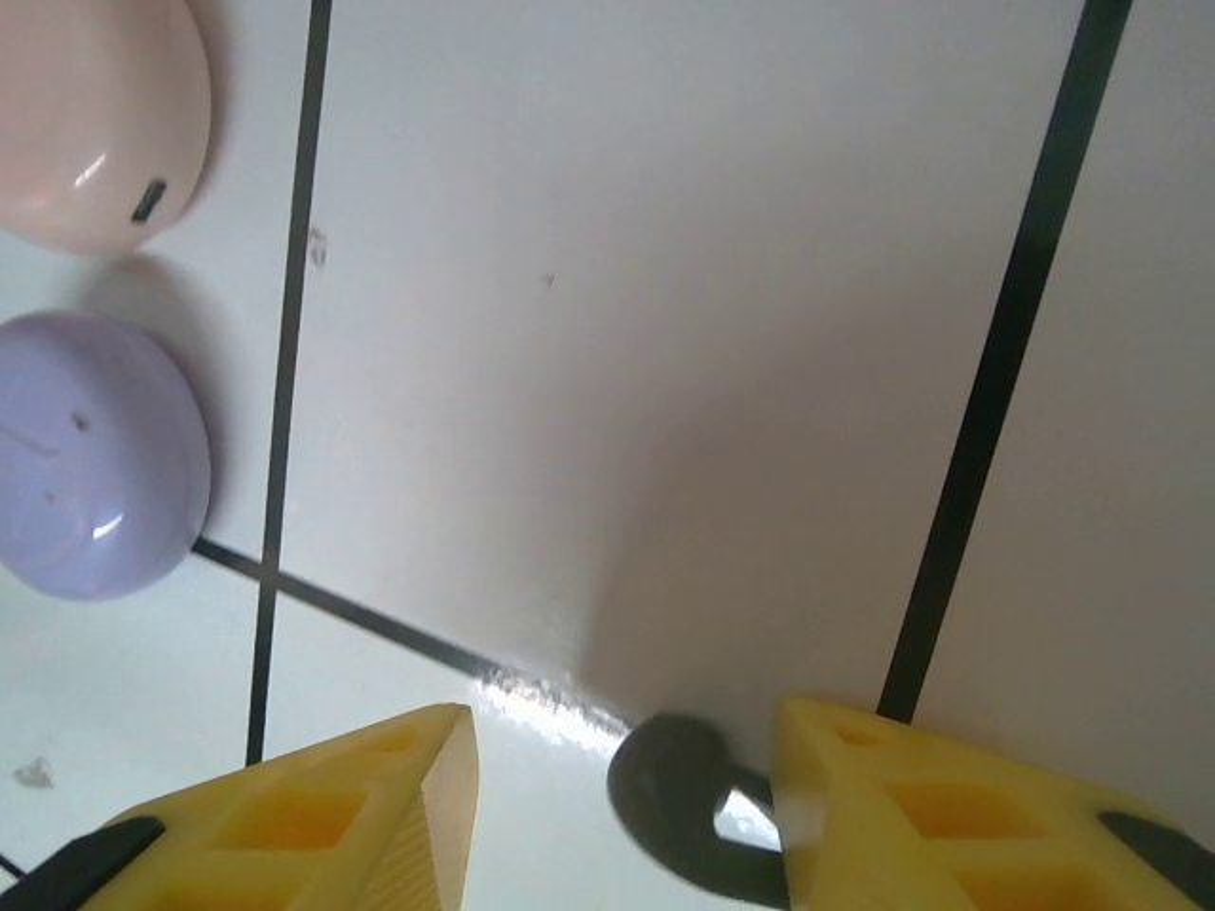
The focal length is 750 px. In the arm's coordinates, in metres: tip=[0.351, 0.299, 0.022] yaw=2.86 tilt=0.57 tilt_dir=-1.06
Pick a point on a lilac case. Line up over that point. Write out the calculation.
Lilac case: pixel (95, 458)
Where the gripper would land: (650, 712)
Offset right in the picture ~ -0.082 m
Offset up in the picture ~ 0.036 m
Picture right, in the arm's axes = (cos(yaw), sin(yaw)) = (cos(2.86), sin(2.86)) = (-0.961, 0.278)
Picture up, in the arm's axes = (-sin(yaw), cos(yaw)) = (-0.278, -0.961)
Move = offset right * picture right + offset up * picture up = -0.082 * (-0.961, 0.278) + 0.036 * (-0.278, -0.961) = (0.069, -0.057) m
New position = tip + move = (0.351, 0.299) + (0.069, -0.057) = (0.420, 0.242) m
Distance to move = sqrt(0.069**2 + (-0.057)**2) = 0.089 m
Lined up to begin with (within 0.02 m)? 0.089 >= 0.02, so no
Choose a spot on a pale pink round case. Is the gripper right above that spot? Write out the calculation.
Pale pink round case: pixel (86, 105)
Where the gripper would land: (650, 712)
Offset right in the picture ~ -0.076 m
Offset up in the picture ~ 0.087 m
Picture right, in the arm's axes = (cos(yaw), sin(yaw)) = (cos(2.86), sin(2.86)) = (-0.961, 0.278)
Picture up, in the arm's axes = (-sin(yaw), cos(yaw)) = (-0.278, -0.961)
Move = offset right * picture right + offset up * picture up = -0.076 * (-0.961, 0.278) + 0.087 * (-0.278, -0.961) = (0.049, -0.105) m
New position = tip + move = (0.351, 0.299) + (0.049, -0.105) = (0.400, 0.194) m
Distance to move = sqrt(0.049**2 + (-0.105)**2) = 0.116 m
Lined up (within 0.02 m)? 0.116 >= 0.02, so no
